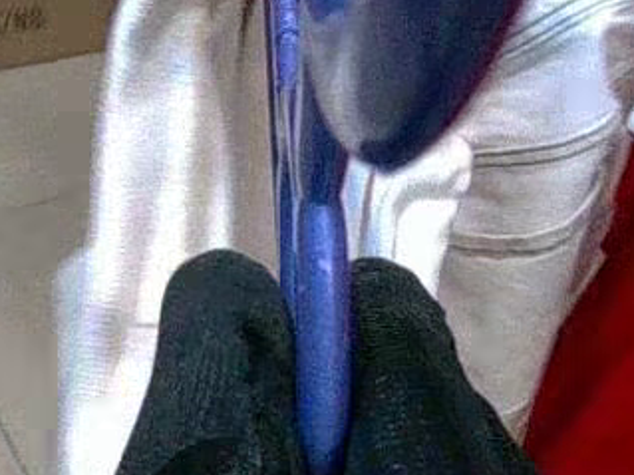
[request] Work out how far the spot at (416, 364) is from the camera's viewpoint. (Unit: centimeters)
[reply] 7.4 cm
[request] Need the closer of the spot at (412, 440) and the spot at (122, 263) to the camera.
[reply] the spot at (412, 440)
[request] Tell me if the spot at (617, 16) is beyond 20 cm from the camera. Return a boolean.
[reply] true
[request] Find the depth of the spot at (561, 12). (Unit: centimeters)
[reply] 33.8 cm
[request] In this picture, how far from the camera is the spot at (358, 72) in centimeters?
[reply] 5.9 cm
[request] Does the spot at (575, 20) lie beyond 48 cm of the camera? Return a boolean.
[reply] false
